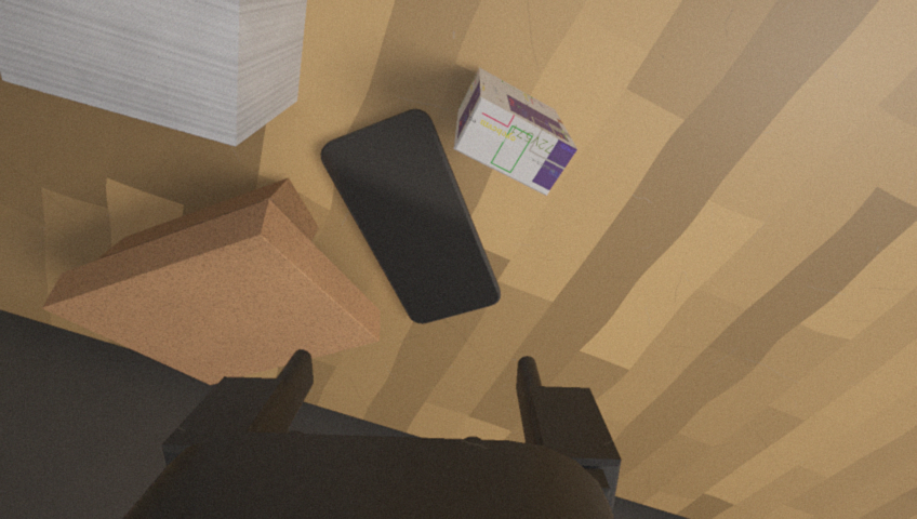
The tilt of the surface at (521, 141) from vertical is 90°.
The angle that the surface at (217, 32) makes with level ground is 0°.
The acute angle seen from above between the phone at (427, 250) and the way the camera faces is 23°.
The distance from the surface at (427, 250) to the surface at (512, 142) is 4.9 in.
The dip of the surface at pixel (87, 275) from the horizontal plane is 70°.
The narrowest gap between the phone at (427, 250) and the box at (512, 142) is 0.7 in.
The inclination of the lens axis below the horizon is 57°.
